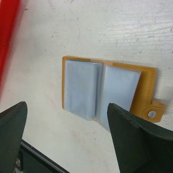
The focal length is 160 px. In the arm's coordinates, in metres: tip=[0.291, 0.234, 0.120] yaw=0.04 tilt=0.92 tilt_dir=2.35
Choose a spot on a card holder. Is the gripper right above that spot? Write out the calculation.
Card holder: pixel (146, 85)
Going straight down, the gripper lands at: (114, 86)
Offset right in the image ~ 0.041 m
Offset up in the image ~ 0.008 m
Image right, in the arm's axes = (cos(yaw), sin(yaw)) = (cos(0.04), sin(0.04)) = (0.999, 0.040)
Image up, in the arm's axes = (-sin(yaw), cos(yaw)) = (-0.040, 0.999)
Move = offset right * image right + offset up * image up = 0.041 * (0.999, 0.040) + 0.008 * (-0.040, 0.999) = (0.041, 0.010) m
New position = tip + move = (0.291, 0.234) + (0.041, 0.010) = (0.332, 0.244) m
Distance to move = sqrt(0.041**2 + 0.010**2) = 0.042 m
Lined up (within 0.02 m)? 0.042 >= 0.02, so no
